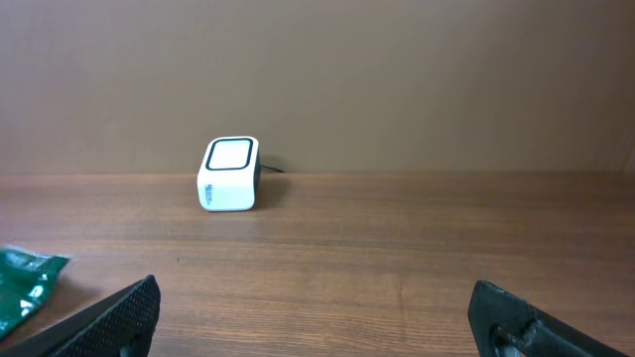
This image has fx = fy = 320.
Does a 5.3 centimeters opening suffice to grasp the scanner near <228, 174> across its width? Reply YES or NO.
NO
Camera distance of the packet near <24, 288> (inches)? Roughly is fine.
14 inches
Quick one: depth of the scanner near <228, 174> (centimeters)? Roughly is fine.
51 centimeters
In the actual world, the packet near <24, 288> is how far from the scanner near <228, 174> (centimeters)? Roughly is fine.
27 centimeters
